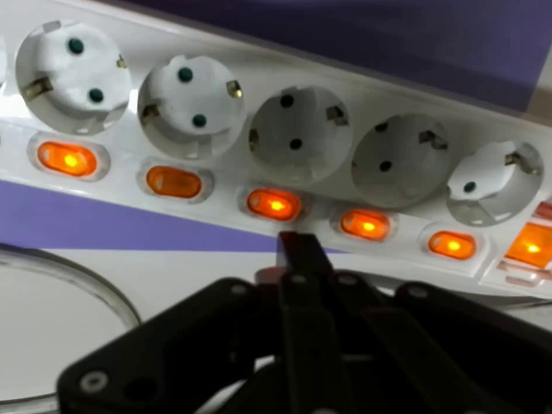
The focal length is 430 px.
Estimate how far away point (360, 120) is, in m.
0.16
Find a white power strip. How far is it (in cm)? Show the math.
Position in the image: (369, 163)
Endpoints: (201, 221), (243, 43)
Size in the image = √((243 − 201)² + (221 − 43)²) = 183 px
Real size ≈ 7.3 cm
Distance = focal length × real size / size in the image = 430 × 7.3 / 183 = 17.2 cm
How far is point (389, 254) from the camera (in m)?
0.20
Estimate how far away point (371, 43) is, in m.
0.18
